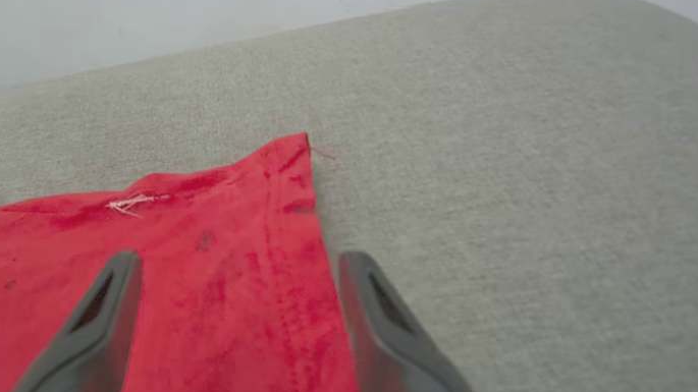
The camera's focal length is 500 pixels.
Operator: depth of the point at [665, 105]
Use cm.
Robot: ~25.7 centimetres.
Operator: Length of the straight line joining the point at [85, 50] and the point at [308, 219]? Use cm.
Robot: ~45.1 centimetres.
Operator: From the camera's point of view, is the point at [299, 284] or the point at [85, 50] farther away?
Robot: The point at [85, 50].
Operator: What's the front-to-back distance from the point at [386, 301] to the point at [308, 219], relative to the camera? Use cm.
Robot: ~8.5 centimetres.
